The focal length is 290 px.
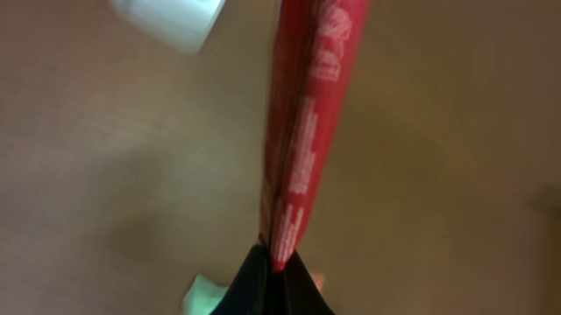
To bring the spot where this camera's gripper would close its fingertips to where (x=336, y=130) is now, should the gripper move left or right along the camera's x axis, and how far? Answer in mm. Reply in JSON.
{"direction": "right", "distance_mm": 75}

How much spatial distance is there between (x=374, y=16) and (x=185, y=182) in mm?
353

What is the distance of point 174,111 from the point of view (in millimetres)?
279

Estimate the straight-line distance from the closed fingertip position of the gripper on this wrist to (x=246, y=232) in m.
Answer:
0.213

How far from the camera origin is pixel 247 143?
12.24 inches

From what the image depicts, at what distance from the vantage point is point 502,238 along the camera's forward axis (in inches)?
19.79

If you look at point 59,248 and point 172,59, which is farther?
point 172,59

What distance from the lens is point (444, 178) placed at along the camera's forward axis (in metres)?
0.453

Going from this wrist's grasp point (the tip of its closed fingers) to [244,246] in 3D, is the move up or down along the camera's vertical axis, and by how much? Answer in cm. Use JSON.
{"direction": "down", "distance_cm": 6.0}

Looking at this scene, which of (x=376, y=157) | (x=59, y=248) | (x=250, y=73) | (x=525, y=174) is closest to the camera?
(x=59, y=248)

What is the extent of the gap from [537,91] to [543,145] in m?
0.109

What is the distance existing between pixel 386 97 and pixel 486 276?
358 mm

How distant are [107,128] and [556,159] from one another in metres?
0.787

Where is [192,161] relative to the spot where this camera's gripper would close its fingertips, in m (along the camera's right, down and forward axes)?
(-0.085, -0.030, 0.188)

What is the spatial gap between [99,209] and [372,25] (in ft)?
1.344

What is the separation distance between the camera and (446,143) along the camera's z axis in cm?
46.1

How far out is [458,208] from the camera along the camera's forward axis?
1.515ft

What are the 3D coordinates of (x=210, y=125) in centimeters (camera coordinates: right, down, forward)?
(-7.0, -3.2, 29.4)

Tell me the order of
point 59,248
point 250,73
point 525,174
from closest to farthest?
point 59,248 < point 250,73 < point 525,174

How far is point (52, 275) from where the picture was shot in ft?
0.739

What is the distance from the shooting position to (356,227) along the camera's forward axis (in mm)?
368

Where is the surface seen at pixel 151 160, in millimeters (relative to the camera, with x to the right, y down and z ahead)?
(-119, 4, 265)

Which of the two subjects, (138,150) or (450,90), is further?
(450,90)

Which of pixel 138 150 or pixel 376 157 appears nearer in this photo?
pixel 138 150

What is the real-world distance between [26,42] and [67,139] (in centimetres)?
8.5

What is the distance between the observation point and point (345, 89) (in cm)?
38.1

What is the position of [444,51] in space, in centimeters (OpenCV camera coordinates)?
(27.8, -17.6, 47.0)
